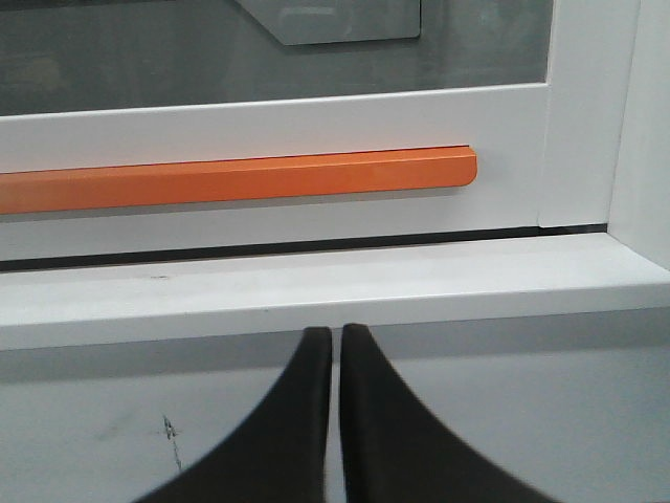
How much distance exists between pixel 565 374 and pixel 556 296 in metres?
0.07

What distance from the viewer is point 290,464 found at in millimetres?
66

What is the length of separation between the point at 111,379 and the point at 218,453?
0.33 meters

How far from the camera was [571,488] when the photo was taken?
1.307 ft

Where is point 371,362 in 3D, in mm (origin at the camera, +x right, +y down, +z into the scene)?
(6, 24, 99)

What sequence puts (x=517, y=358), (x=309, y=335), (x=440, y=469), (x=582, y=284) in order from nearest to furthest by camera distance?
(x=440, y=469)
(x=309, y=335)
(x=582, y=284)
(x=517, y=358)

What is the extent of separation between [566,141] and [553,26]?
0.252 ft

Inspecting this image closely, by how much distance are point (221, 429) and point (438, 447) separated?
34.5 cm

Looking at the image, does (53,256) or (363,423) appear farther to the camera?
(53,256)

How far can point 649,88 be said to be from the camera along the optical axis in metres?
0.33

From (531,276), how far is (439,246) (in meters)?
0.07

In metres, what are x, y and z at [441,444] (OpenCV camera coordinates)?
(0.014, 0.029, 0.073)

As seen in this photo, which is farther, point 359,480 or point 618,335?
point 618,335

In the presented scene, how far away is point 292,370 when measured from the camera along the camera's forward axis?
0.10 m

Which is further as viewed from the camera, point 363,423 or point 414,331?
point 414,331

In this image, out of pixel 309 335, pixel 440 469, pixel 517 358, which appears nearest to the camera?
pixel 440 469

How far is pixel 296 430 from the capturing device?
0.07 meters

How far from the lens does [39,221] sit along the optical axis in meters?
0.36

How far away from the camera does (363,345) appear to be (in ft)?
0.35

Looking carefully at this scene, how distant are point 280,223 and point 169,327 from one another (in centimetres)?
10.2

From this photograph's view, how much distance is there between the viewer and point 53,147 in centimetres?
34.5

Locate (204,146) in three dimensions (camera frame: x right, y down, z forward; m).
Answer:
(-0.092, -0.061, 0.351)

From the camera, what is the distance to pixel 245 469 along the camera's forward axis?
0.06 m
